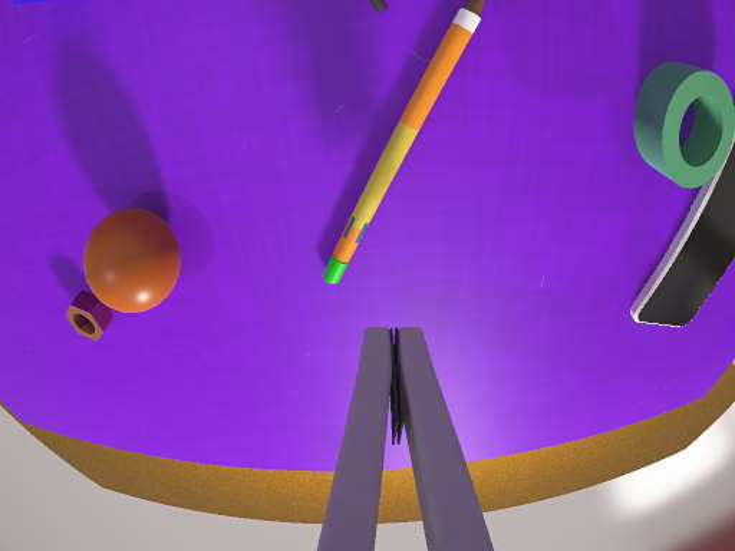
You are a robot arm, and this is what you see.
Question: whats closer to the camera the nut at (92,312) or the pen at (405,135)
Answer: pen

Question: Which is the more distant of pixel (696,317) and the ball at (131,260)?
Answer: pixel (696,317)

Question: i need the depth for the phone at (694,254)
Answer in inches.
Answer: 5.5

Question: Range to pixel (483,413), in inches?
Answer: 9.3

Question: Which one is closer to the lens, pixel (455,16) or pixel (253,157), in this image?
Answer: pixel (455,16)

